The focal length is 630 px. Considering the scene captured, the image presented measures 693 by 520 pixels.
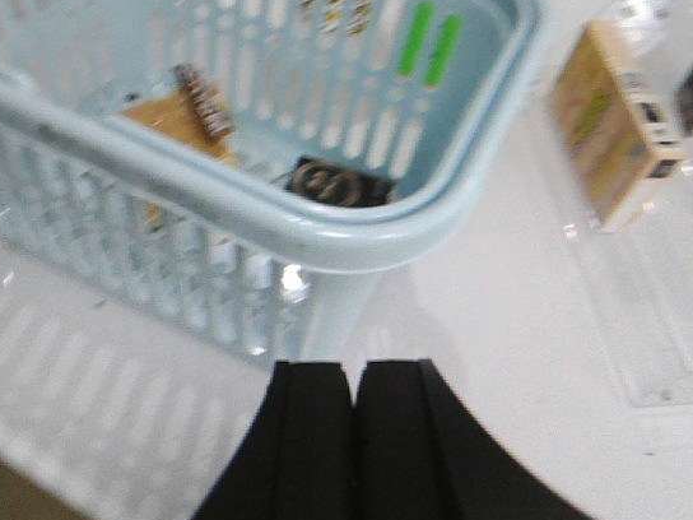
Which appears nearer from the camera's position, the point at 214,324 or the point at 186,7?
the point at 214,324

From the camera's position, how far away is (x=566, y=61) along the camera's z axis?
1.743 feet

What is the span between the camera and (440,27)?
0.369m

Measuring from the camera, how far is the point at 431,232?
0.230m

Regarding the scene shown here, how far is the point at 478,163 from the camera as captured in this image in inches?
9.77

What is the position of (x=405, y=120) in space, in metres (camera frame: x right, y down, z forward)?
(0.040, -0.094, 0.421)

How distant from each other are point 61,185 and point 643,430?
0.368 metres

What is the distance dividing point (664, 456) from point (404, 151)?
25.6cm

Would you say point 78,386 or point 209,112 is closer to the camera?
point 78,386

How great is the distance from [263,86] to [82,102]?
134 millimetres

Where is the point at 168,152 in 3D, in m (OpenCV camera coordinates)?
(-0.065, -0.040, 0.229)

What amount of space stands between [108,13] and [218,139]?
130 mm

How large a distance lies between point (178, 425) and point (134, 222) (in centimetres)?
13.1

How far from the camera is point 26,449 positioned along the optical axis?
34.3 centimetres

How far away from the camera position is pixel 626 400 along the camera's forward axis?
1.355 feet

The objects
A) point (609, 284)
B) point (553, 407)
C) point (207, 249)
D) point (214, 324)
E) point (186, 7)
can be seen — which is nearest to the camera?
point (207, 249)

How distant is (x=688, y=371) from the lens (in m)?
0.433

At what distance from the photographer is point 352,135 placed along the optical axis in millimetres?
464

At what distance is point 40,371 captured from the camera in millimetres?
369

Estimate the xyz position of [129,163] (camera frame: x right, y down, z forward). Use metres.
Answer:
(-0.079, -0.035, 0.228)

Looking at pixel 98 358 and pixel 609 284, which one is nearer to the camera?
pixel 98 358

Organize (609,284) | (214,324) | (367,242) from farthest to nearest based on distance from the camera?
(609,284) → (214,324) → (367,242)

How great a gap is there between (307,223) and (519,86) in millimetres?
129
